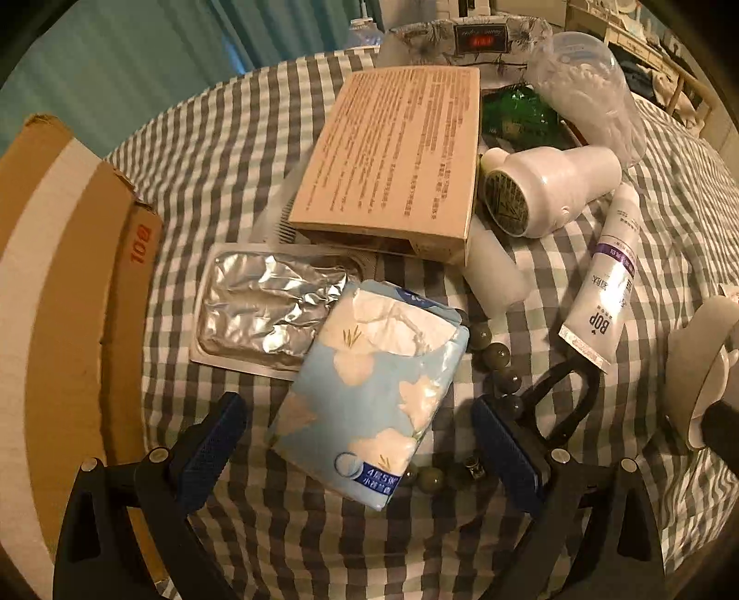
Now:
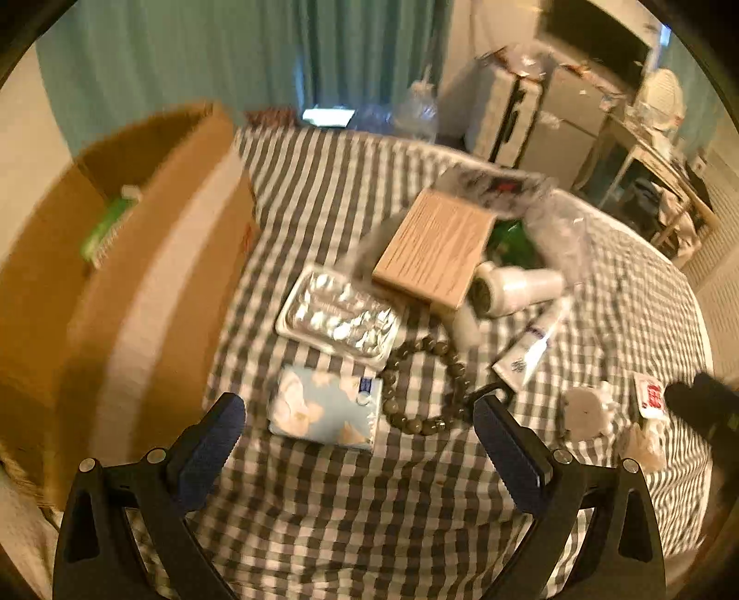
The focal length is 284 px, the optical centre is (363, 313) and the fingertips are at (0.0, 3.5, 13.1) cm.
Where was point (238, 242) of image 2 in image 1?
[114, 247]
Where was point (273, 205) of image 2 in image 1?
[174, 187]
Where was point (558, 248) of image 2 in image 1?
[593, 111]
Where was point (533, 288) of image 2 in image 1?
[586, 175]
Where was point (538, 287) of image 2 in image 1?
[592, 172]
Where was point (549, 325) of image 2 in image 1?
[625, 233]
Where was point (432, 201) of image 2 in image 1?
[367, 79]
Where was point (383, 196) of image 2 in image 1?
[310, 114]
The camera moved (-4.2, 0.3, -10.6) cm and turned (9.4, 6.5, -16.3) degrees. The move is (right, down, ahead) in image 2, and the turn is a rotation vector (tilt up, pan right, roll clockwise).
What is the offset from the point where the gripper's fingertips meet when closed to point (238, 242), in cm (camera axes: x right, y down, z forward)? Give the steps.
In image 1: (114, 247)
Lens distortion: too large to triangulate
Depth: about 21.4 cm
Right of the camera: about -10.3 cm
Down from the camera: about -5.9 cm
Offset = (right, down, depth) - fingertips = (-10.3, -5.9, 21.4) - (0.0, 3.5, 13.1) = (-10.3, -9.4, 8.3) cm
Between the fingers? no
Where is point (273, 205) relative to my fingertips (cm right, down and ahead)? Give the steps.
In image 1: (174, 187)
Lens distortion: too large to triangulate
Depth: about 28.3 cm
Right of the camera: about -9.8 cm
Down from the camera: about -11.8 cm
Offset = (right, down, depth) - fingertips = (-9.8, -11.8, 28.3) - (0.0, 3.5, 13.1) = (-9.8, -15.3, 15.2) cm
Between the fingers? no
